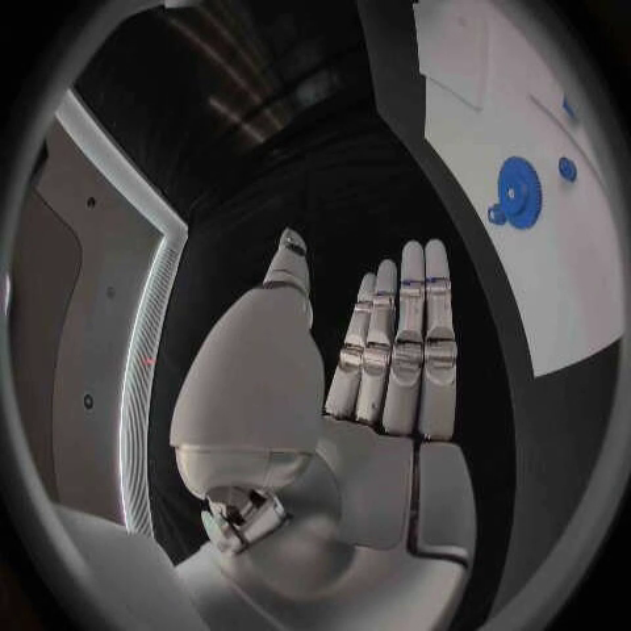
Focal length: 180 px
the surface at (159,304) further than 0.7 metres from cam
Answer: yes
